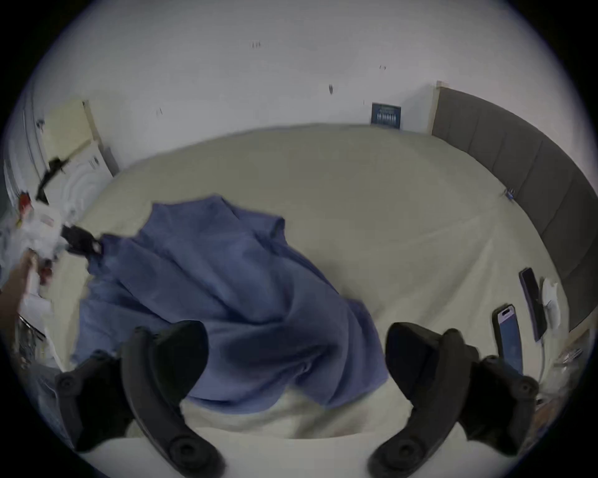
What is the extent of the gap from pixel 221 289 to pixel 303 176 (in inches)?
11.22

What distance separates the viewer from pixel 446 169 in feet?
1.205

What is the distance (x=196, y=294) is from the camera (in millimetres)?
187

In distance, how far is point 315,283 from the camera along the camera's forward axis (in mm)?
184

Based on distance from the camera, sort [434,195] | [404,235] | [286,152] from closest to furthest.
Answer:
1. [404,235]
2. [434,195]
3. [286,152]

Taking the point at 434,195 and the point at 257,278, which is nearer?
the point at 257,278

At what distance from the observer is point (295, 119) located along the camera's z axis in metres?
0.786

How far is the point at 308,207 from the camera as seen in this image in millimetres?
299

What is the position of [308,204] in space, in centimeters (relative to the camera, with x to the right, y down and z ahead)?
(1.7, -6.2, 30.5)

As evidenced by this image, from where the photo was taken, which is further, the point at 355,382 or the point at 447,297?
the point at 447,297

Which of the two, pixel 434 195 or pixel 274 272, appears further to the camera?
pixel 434 195

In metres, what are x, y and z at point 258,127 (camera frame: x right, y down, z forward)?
(-0.197, -0.546, 0.738)

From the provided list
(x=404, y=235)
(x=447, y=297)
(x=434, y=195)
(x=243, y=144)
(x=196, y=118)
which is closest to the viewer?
(x=447, y=297)

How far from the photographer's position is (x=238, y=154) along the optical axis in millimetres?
504

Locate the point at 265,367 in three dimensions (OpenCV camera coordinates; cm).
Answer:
(-3.5, 13.4, 15.2)

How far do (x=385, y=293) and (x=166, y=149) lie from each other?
1.313 metres

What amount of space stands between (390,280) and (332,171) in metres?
0.273

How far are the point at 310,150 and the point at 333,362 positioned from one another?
1.617 feet

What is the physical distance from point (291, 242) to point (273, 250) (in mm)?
34

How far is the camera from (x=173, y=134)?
0.767 metres

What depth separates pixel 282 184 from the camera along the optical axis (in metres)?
0.354

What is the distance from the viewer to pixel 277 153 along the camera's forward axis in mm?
469

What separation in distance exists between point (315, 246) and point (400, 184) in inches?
9.82
